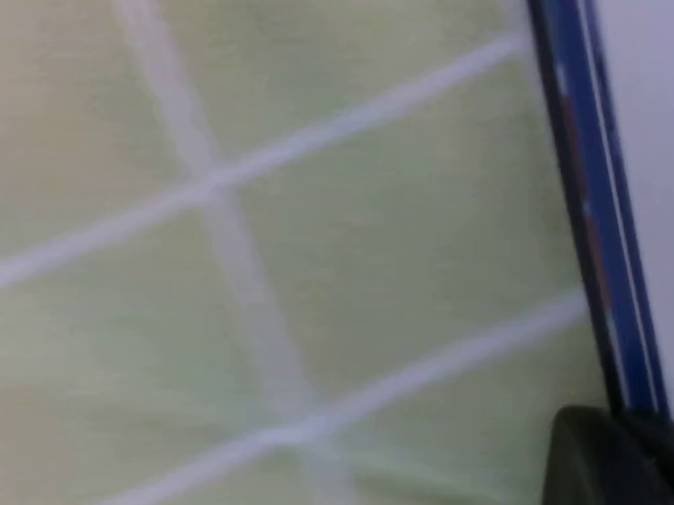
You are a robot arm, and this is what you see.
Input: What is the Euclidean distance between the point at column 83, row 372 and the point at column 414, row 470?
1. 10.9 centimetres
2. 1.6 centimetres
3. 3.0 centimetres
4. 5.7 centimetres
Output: 4
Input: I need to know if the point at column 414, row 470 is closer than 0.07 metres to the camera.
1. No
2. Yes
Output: 1
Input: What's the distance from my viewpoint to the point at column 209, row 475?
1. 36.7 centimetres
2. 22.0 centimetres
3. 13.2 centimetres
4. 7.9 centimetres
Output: 3
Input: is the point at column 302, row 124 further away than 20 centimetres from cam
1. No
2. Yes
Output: 1
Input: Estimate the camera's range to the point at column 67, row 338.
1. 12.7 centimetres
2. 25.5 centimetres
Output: 1
